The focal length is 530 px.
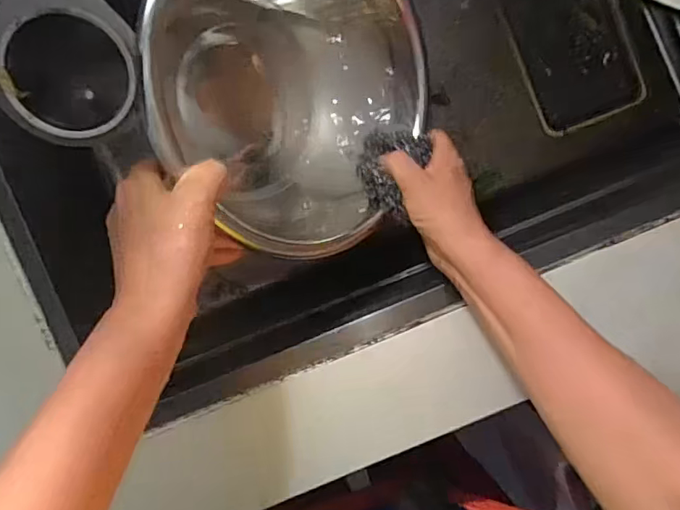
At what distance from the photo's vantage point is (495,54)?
0.628 meters

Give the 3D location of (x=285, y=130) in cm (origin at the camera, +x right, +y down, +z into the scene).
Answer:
(-5.2, -12.0, 50.1)

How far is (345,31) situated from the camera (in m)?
0.461

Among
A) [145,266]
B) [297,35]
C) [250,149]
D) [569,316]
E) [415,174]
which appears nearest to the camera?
[145,266]

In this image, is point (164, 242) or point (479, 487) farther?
point (479, 487)

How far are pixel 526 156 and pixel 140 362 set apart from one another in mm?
528

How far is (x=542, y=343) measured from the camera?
1.190 feet

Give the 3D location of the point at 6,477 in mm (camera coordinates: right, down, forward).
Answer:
(-145, 96, 237)

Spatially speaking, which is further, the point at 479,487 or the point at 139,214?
the point at 479,487

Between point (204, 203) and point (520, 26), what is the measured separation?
52.4cm

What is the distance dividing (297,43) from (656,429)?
15.76 inches

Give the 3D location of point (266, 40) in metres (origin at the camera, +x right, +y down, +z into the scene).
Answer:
(-0.068, -0.199, 0.479)

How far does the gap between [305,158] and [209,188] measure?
0.200 m

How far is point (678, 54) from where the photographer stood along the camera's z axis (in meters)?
0.440

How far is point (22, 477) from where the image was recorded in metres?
0.236

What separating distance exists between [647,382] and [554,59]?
46.7 centimetres

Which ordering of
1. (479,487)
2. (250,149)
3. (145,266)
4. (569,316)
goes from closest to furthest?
(145,266) → (569,316) → (250,149) → (479,487)

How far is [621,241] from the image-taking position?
0.459 meters

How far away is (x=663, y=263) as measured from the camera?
459 millimetres

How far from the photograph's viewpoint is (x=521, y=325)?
37.4 cm

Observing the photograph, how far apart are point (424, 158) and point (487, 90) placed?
0.797 ft

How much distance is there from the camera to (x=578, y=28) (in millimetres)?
643

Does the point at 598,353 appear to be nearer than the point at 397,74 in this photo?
Yes
